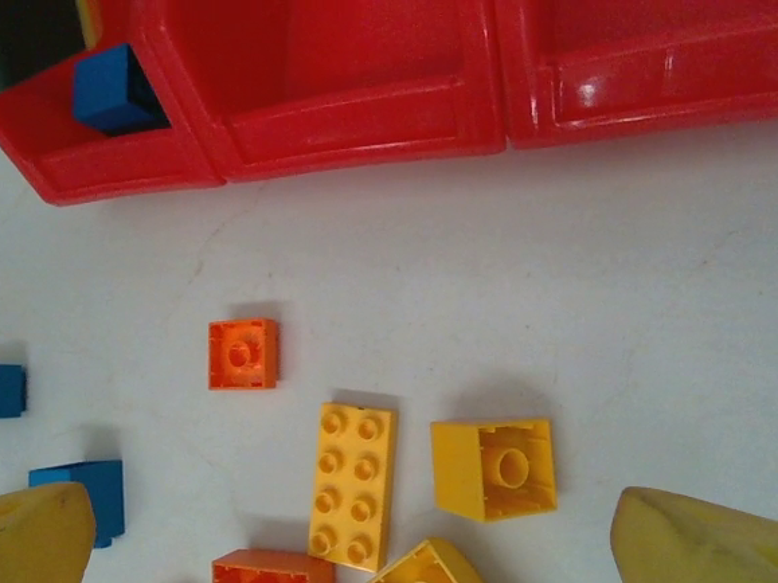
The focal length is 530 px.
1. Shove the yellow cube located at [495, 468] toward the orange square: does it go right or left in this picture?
left
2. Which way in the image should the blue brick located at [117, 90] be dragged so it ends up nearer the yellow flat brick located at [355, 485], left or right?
right
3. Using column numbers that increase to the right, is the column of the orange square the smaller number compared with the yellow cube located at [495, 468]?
yes
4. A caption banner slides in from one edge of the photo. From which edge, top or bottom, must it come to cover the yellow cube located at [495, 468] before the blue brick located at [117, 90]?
bottom
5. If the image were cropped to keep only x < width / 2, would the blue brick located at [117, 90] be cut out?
no
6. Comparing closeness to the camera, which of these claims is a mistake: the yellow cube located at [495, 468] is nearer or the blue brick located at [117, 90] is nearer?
the blue brick is nearer
